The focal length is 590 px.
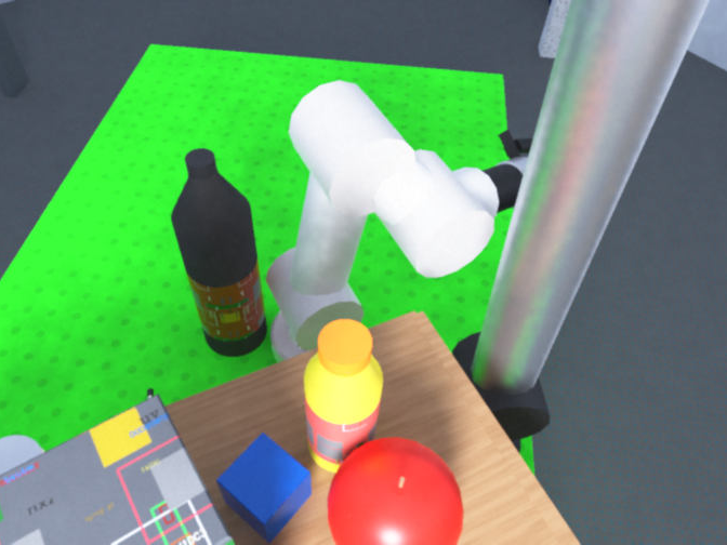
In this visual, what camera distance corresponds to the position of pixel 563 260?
41.5 centimetres

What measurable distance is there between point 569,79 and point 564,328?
4.976 ft

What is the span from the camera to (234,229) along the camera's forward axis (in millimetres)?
625

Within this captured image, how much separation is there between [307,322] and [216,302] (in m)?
0.116

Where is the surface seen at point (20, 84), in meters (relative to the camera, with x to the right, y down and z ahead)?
(-1.398, -0.764, 2.337)

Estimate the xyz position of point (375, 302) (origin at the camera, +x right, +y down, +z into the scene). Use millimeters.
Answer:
(18, 44, 869)

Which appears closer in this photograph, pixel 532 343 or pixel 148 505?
pixel 148 505

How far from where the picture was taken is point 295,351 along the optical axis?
0.768 meters

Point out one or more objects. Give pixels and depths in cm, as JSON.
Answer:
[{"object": "block", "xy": [265, 487], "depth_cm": 36.2}, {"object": "bottle", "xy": [341, 393], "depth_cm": 33.4}]

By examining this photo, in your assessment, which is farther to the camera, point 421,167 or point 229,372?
point 229,372

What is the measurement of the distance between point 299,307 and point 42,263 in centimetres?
46.7

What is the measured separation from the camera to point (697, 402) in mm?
1609

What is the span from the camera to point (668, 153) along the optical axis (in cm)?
228.1

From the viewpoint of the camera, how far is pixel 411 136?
1.121 m

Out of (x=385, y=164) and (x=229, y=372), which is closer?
(x=385, y=164)

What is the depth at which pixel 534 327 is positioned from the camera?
1.574 feet

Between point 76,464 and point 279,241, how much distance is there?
0.757m

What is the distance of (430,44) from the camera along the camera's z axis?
271.0 centimetres
